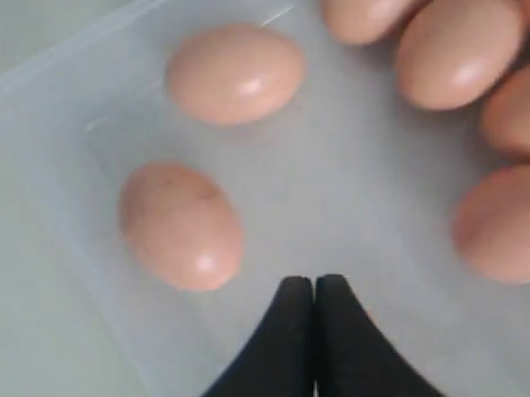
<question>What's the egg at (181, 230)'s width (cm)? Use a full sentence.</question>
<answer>The egg at (181, 230) measures 6.0 centimetres across.</answer>
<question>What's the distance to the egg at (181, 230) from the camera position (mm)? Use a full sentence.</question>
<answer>The egg at (181, 230) sits 205 millimetres from the camera.</answer>
